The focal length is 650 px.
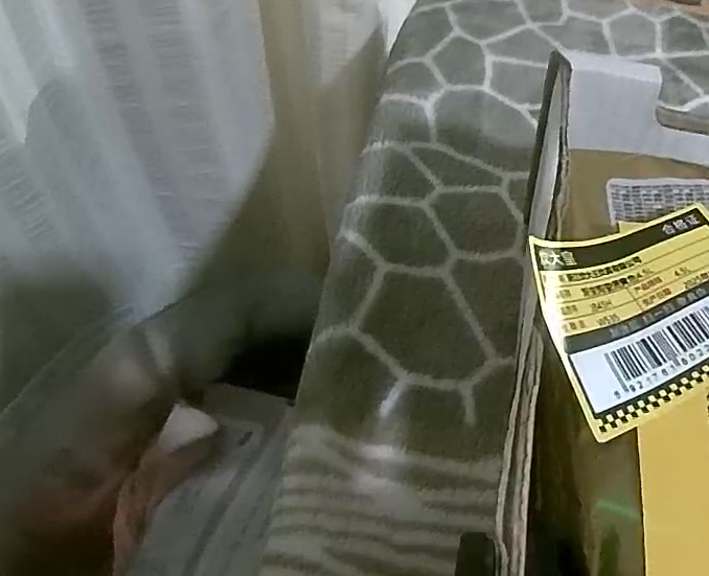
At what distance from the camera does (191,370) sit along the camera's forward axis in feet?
1.560

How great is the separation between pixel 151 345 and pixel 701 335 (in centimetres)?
39.7

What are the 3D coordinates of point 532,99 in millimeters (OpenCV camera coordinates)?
(60, -69, 219)

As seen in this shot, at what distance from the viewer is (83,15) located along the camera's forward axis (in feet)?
0.892

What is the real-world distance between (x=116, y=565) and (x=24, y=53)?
0.329 meters

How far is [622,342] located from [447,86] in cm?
15.3

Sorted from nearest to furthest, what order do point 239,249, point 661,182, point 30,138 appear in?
point 661,182 → point 30,138 → point 239,249

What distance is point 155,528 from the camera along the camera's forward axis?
42.0 centimetres

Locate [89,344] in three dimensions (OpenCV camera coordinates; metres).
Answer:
(-0.168, 0.029, 0.382)

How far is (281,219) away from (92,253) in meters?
0.139

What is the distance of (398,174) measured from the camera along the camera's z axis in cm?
20.2

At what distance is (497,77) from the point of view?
8.94 inches

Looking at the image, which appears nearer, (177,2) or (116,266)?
(177,2)

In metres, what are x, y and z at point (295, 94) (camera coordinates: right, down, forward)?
(-0.037, -0.111, 0.360)

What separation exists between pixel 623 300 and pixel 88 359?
1.176 feet

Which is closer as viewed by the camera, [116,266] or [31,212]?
[31,212]

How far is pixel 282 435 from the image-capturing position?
0.457m

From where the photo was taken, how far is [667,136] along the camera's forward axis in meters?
0.137

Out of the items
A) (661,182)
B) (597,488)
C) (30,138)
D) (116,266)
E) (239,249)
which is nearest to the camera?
(597,488)

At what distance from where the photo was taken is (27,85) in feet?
0.883

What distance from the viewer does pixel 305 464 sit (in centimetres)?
15.3

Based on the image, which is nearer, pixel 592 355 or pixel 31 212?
pixel 592 355

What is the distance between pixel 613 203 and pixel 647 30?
0.168 m
